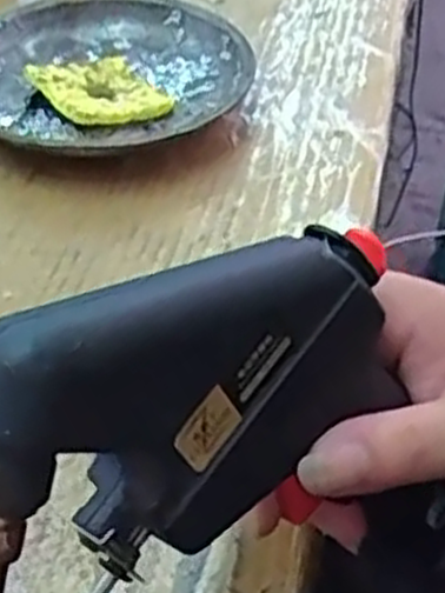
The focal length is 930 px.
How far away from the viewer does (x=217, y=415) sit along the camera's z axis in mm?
213

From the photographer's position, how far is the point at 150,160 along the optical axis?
0.449 metres

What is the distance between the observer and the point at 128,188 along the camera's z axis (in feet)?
1.437

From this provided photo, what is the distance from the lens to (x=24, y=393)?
176 mm

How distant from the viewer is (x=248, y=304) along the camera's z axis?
0.218 meters

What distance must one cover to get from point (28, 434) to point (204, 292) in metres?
0.055

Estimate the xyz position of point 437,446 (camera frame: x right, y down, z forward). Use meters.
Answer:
(0.056, 0.039, 0.244)

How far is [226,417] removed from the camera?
21.5 centimetres

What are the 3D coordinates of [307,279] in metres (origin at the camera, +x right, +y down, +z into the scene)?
(0.020, -0.004, 0.228)

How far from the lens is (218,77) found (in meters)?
0.497

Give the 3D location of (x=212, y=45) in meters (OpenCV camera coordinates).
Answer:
(-0.006, -0.129, 0.511)

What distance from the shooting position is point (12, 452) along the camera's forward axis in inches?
7.04

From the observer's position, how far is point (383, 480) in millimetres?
241
